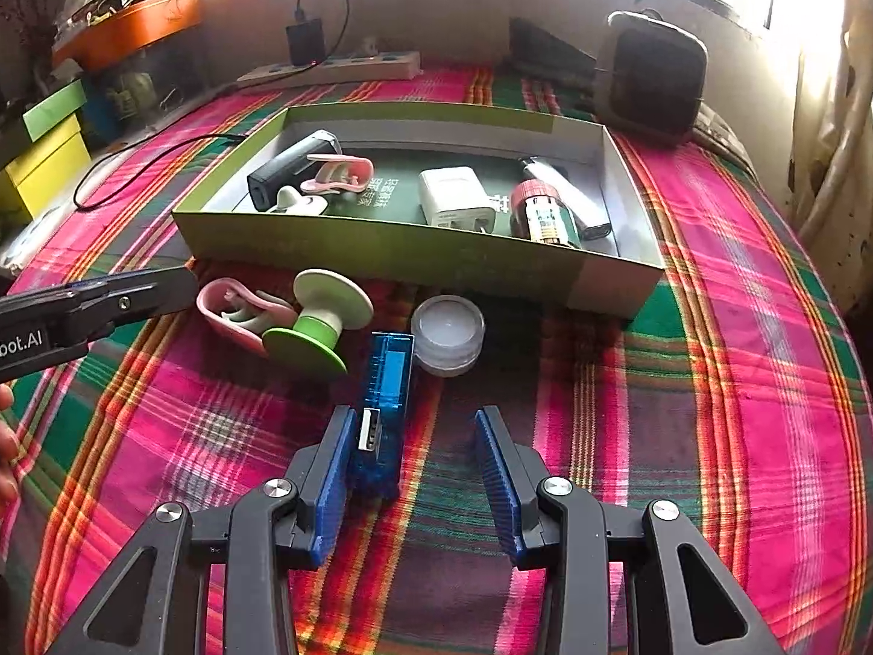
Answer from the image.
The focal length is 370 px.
Query: With y measured upward from the image's bottom edge, which of the blue drive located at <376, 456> or the pink clip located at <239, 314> comes first when sorting by y ascending?
Result: the blue drive
Query: If air were blown at the pink clip from the outside inward toward the photo's middle, which way would the pink clip be pushed, left or right?
Result: right
Query: Loading items starting from the right side of the image, is the blue drive loaded before or after the pink clip?
Result: before
Query: Suppose the box located at <617, 271> gets nudged to the right in the picture; would it end up more centred?
Result: no
